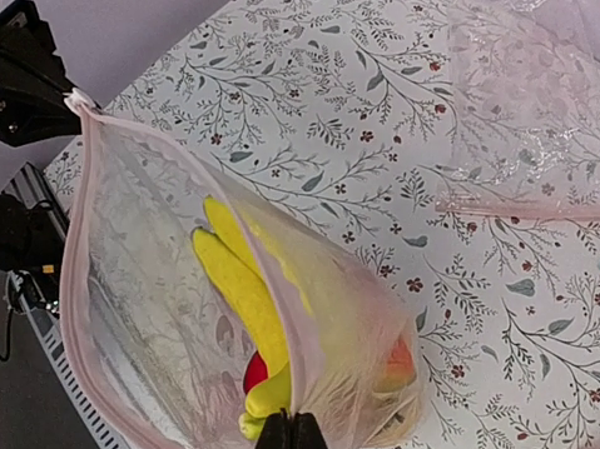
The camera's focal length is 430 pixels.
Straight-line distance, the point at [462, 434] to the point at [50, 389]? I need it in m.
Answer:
around 0.523 m
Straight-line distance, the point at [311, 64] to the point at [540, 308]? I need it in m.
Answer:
around 0.447 m
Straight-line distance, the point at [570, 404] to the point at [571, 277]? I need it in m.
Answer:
around 0.140 m
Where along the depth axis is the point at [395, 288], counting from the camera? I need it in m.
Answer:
around 0.452 m
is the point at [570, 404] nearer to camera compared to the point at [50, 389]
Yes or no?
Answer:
yes
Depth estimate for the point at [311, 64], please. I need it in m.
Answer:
around 0.594 m
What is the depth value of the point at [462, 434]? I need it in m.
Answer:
around 0.379 m
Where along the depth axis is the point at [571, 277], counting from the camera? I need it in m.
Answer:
around 0.408 m
